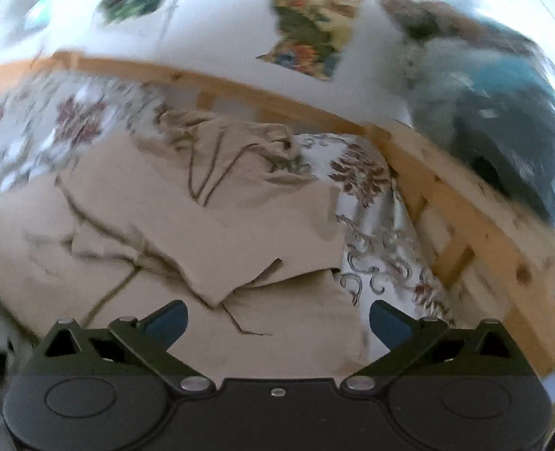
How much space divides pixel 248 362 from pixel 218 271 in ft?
0.468

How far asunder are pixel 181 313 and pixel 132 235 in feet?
0.922

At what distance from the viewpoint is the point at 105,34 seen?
0.658 metres

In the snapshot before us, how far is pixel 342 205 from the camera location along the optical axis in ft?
1.937

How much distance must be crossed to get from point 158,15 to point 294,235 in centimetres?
82.9

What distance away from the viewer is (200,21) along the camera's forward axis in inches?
27.06

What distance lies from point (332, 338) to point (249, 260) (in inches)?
6.61

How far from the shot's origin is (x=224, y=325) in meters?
0.301

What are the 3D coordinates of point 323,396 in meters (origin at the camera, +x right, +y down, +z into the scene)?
(0.010, 0.036, 0.051)

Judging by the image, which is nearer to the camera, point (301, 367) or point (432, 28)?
point (301, 367)

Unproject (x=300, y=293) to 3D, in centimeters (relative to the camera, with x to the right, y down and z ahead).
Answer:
(3.2, 9.2, 37.6)

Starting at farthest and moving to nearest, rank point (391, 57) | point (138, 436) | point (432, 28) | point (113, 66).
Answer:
1. point (391, 57)
2. point (113, 66)
3. point (432, 28)
4. point (138, 436)

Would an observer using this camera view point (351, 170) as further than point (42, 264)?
Yes

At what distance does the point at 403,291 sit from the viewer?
1.172 feet

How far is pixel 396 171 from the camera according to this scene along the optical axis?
692 millimetres

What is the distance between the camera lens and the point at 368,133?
81.6 cm

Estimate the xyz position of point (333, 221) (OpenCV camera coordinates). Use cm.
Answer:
(10.1, -0.8, 50.5)

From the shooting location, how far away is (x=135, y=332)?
7.6 centimetres

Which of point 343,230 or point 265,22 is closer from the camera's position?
point 343,230

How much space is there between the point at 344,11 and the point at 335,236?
738 millimetres

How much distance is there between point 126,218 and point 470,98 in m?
0.640

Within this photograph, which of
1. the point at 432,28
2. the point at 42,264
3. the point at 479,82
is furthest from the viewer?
the point at 432,28

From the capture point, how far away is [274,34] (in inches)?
28.64
